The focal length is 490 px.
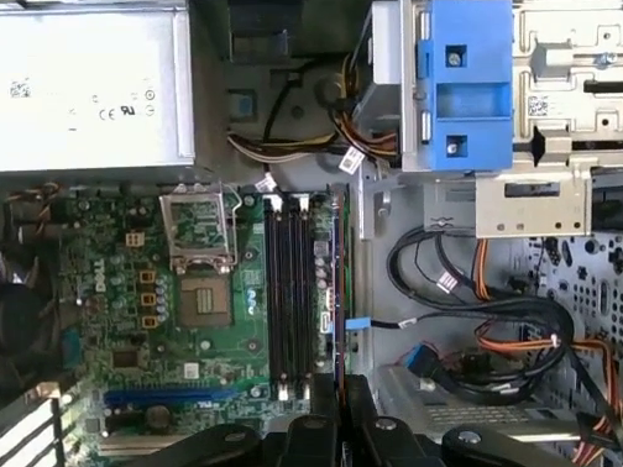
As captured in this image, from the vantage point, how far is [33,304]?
1.020 feet

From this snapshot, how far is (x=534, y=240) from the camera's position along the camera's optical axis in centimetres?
39.9

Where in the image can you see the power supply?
(58, 92)

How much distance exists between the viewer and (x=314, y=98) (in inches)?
15.76

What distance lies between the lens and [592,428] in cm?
26.6

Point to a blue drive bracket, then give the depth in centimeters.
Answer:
[471,78], 24.0 centimeters

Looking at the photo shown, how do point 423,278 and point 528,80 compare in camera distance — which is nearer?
point 528,80

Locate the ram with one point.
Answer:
(341,289)

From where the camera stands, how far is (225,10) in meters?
0.257

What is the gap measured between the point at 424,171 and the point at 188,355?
0.827ft

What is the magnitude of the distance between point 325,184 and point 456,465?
0.315 metres

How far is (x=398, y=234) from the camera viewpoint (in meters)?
0.411

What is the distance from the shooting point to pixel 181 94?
0.247 meters

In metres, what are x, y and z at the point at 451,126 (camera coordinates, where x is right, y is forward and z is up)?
(0.068, 0.241, 0.052)

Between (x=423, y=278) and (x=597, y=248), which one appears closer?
(x=597, y=248)

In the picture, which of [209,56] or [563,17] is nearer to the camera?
[563,17]

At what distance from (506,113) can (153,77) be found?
176 mm

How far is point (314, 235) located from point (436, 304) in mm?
114

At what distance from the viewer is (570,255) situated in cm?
34.8

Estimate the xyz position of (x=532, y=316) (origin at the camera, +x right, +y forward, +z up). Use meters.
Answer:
(0.167, 0.367, -0.063)
